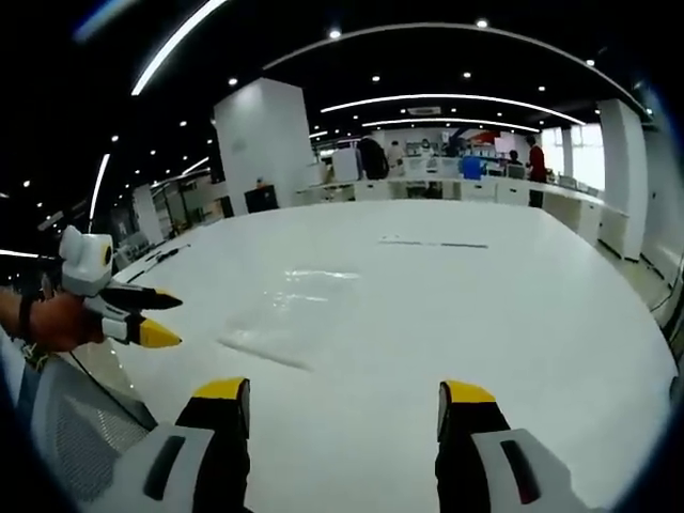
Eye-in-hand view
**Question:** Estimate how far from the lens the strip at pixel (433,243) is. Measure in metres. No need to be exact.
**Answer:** 0.52 m or so.

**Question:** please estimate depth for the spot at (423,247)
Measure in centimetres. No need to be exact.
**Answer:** That's 51 cm.

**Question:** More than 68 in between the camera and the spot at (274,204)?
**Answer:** yes

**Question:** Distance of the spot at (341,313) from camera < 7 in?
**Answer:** no

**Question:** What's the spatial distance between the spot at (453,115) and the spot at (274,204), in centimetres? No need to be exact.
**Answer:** The distance is about 508 cm.

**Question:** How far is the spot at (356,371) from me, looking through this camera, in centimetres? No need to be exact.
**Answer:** I'd estimate 23 cm.

